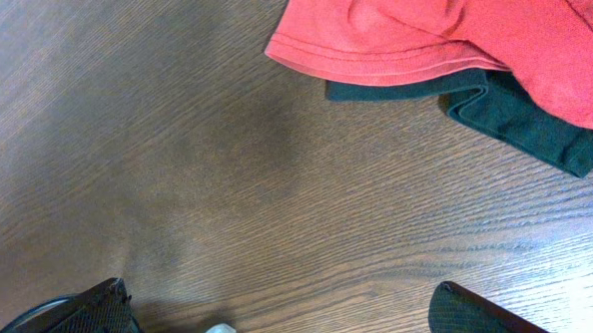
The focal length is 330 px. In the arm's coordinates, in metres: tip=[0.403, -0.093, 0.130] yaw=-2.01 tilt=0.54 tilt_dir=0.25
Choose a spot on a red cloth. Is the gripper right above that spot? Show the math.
Red cloth: at (380, 43)
Going straight down, the gripper lands at: (352, 225)
Offset right in the image ≈ 0.019 m
Offset up in the image ≈ 0.120 m
Image right, in the arm's axes = (cos(yaw), sin(yaw)) = (cos(-2.01), sin(-2.01)) = (-0.425, -0.905)
Image up, in the arm's axes = (-sin(yaw), cos(yaw)) = (0.905, -0.425)
Move = offset right × image right + offset up × image up = 0.019 × (-0.425, -0.905) + 0.120 × (0.905, -0.425) = (0.101, -0.068) m
Target = tip + move = (0.403, -0.093) + (0.101, -0.068) = (0.504, -0.161) m
Length of the move = √(0.101² + (-0.068)²) = 0.122 m
Lined up (within 0.02 m)? 0.122 ≥ 0.02, so no
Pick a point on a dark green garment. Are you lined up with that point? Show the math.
Dark green garment: at (492, 106)
Going straight down, the gripper lands at: (352, 225)
Offset right in the image ≈ 0.081 m
Offset up in the image ≈ 0.076 m
Image right, in the arm's axes = (cos(yaw), sin(yaw)) = (cos(-2.01), sin(-2.01)) = (-0.425, -0.905)
Image up, in the arm's axes = (-sin(yaw), cos(yaw)) = (0.905, -0.425)
Move = offset right × image right + offset up × image up = 0.081 × (-0.425, -0.905) + 0.076 × (0.905, -0.425) = (0.034, -0.106) m
Target = tip + move = (0.403, -0.093) + (0.034, -0.106) = (0.437, -0.199) m
Length of the move = √(0.034² + (-0.106)²) = 0.111 m
Lined up (within 0.02 m)? 0.111 ≥ 0.02, so no
